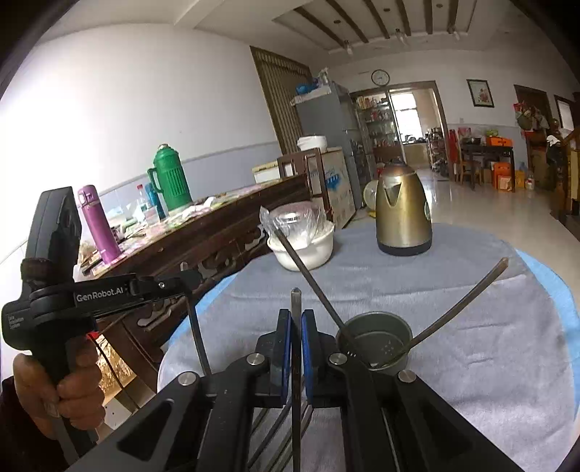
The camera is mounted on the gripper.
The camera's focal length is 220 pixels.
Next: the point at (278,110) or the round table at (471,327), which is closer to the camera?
The round table at (471,327) is in front.
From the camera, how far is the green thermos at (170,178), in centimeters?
It's roughly 80.4cm from the lens.
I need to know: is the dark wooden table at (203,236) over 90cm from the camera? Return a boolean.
false
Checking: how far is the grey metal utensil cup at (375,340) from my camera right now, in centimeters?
The camera is 23.5cm from the grey metal utensil cup at (375,340).
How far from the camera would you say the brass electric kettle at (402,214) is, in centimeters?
46.3cm or so.
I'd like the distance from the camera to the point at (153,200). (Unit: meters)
Roughly 1.044m.
